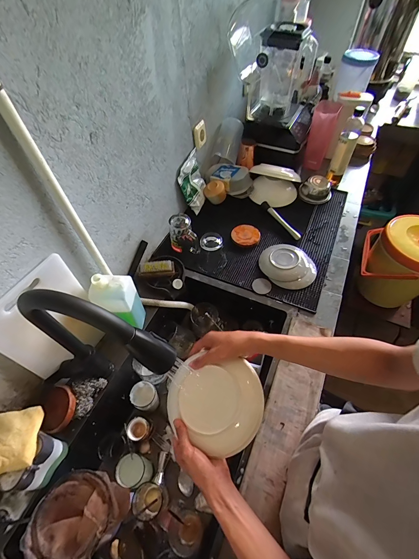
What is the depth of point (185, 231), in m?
0.833
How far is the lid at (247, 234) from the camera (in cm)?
95.5
